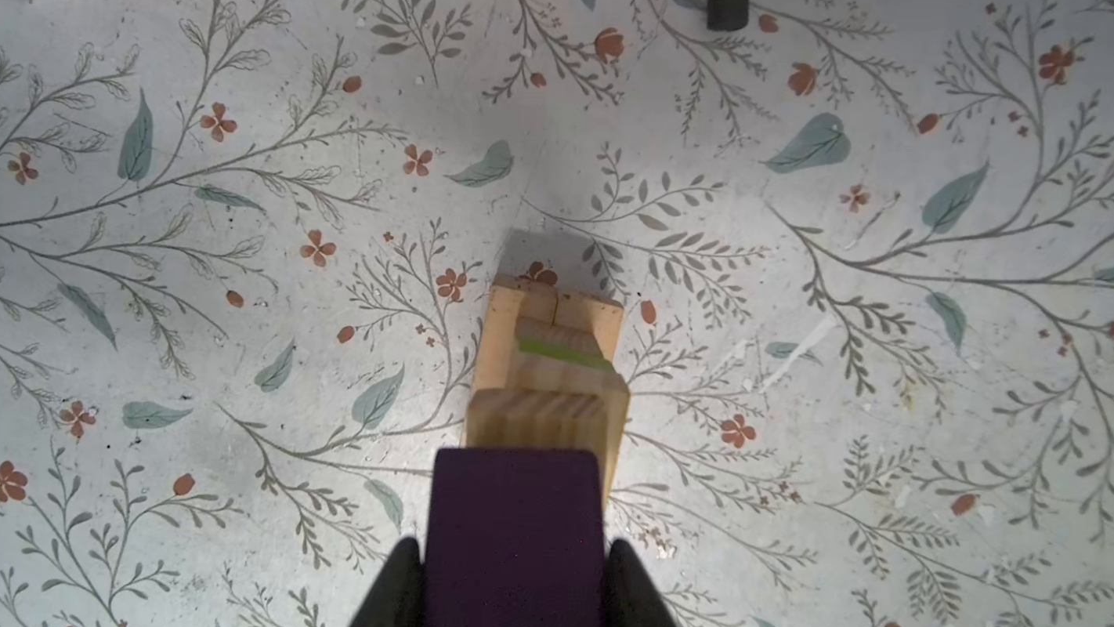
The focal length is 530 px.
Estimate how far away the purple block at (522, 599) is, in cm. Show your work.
Physical span ≈ 2.7 cm
Endpoints: (424, 599), (603, 599)
Apparent span = 603 - 424 = 179 px
Distance = focal length * physical span / apparent span = 530 * 2.7 / 179 = 8.0 cm
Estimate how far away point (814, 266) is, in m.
0.217
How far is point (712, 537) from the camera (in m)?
0.233
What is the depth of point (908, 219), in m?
0.214
